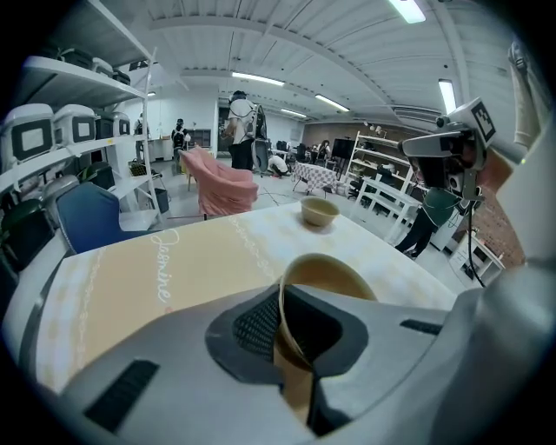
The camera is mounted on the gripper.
Point (305, 187) vs point (277, 138), which is nearer the lens? Tell me briefly.
Looks like point (305, 187).
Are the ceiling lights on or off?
They are on.
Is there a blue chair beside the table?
Yes, there is a blue chair by the left side of the table.
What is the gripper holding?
The gripper is holding a yellowish-tan bowl by its rim.
Could you estimate how far point (300, 194) is from the camera? Tell me briefly.
Depth: 2.90 meters.
Tell me how far into the scene the pink armchair near (222, 184) sits, measured from the camera. Answer in a sentence.
That's 1.01 meters.
Point (323, 159) — depth? Answer in a sentence.
It's 4.51 meters away.
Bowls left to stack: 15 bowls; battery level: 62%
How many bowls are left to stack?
There are 15 bowls left to stack.
